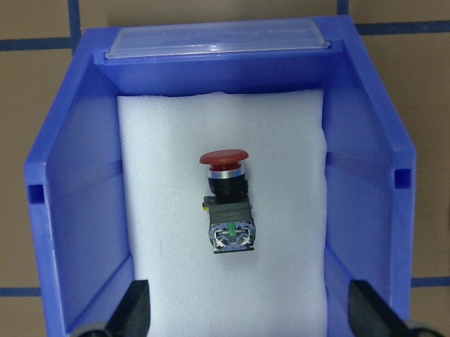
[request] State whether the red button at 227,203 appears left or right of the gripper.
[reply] Left.
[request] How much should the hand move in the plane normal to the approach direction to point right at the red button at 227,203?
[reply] 0.5 in left and 0.8 in up.
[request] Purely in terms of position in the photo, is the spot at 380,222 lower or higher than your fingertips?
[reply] Higher.
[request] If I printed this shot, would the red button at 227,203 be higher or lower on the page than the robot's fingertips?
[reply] Higher.
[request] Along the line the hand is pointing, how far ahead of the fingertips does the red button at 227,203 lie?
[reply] ~3.6 in.
